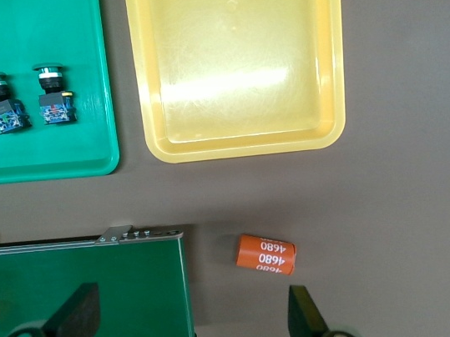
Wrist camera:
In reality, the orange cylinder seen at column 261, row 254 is 1.7 in wide.
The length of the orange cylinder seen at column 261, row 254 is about 3.1 in.
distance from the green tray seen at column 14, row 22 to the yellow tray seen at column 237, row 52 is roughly 12.0 in
